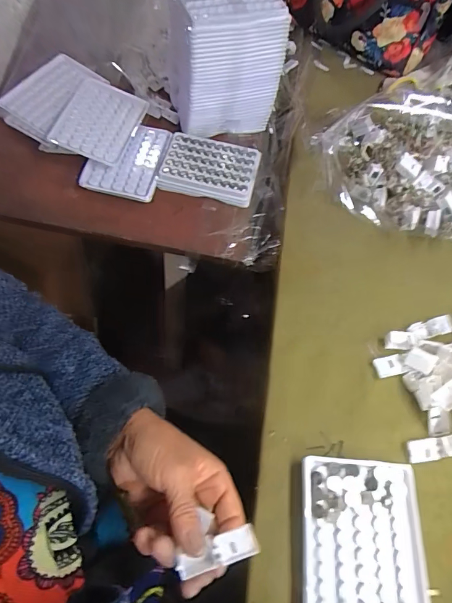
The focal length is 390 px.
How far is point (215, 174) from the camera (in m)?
0.53
